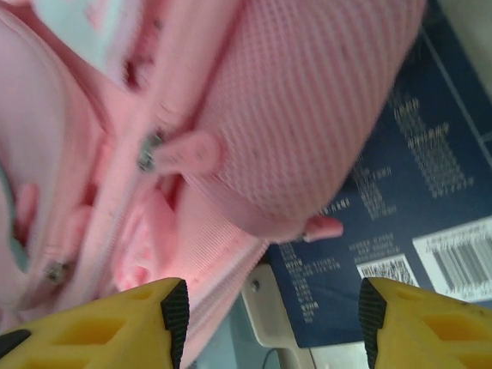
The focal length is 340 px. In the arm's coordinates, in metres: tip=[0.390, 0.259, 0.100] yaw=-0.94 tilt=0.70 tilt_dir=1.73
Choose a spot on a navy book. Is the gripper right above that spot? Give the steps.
Navy book: pixel (444, 206)
Spot straight below the gripper: (371, 223)
Offset right in the picture ≈ 0.028 m
Offset up in the picture ≈ 0.012 m
Picture right, in the arm's axes = (cos(yaw), sin(yaw)) = (cos(-0.94), sin(-0.94)) = (0.590, -0.808)
Picture up, in the arm's axes = (-sin(yaw), cos(yaw)) = (0.808, 0.590)
Move = offset right · picture right + offset up · picture up = 0.028 · (0.590, -0.808) + 0.012 · (0.808, 0.590) = (0.026, -0.016) m
Goal = tip + move = (0.390, 0.259) + (0.026, -0.016) = (0.416, 0.243) m
Length of the move = √(0.026² + (-0.016)²) = 0.031 m
Lined up (within 0.02 m)? 0.031 ≥ 0.02, so no
